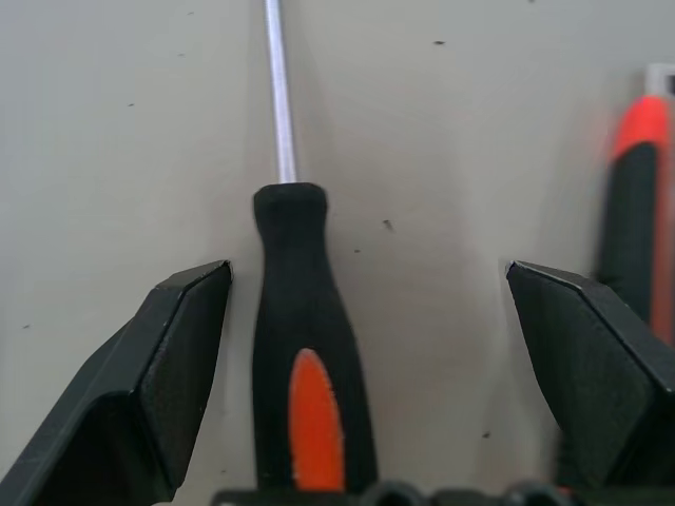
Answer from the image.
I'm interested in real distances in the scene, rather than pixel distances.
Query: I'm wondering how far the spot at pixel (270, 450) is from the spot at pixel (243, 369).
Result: 1.0in
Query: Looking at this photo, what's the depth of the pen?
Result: not found
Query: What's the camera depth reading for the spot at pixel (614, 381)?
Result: 2.5in
